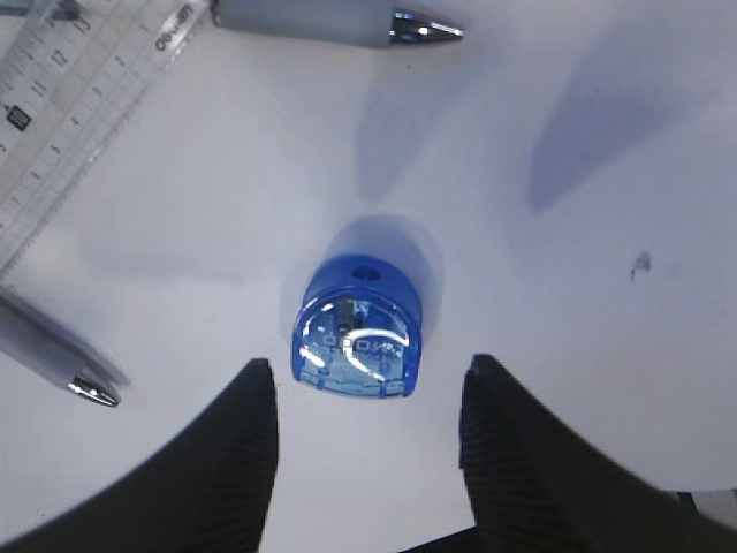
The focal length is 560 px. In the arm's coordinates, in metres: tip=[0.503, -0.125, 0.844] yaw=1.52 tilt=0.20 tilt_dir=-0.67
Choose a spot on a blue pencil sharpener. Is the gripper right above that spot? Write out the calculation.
Blue pencil sharpener: at (357, 340)
Spot straight below the gripper: (377, 284)
Offset right in the image: about -0.005 m
Offset up in the image: about -0.015 m
Image right, in the arm's axes = (cos(yaw), sin(yaw)) = (cos(1.52), sin(1.52)) = (0.051, 0.999)
Image up, in the arm's axes = (-sin(yaw), cos(yaw)) = (-0.999, 0.051)
Move = offset right * image right + offset up * image up = -0.005 * (0.051, 0.999) + (-0.015) * (-0.999, 0.051) = (0.015, -0.006) m
Target = tip + move = (0.503, -0.125) + (0.015, -0.006) = (0.518, -0.131) m
Distance to move = sqrt(0.015^2 + (-0.006)^2) = 0.016 m
Lined up (within 0.02 m)? 0.016 < 0.02, so yes
